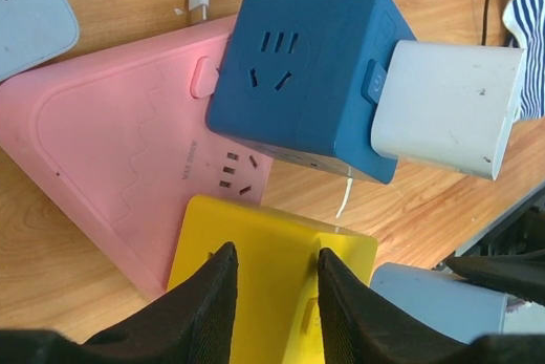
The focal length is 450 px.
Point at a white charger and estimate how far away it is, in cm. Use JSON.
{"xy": [447, 113], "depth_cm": 14.8}
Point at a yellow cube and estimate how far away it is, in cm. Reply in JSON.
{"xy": [277, 360], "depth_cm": 15.1}
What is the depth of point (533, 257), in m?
0.157
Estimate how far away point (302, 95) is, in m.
0.155
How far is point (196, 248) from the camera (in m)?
0.175
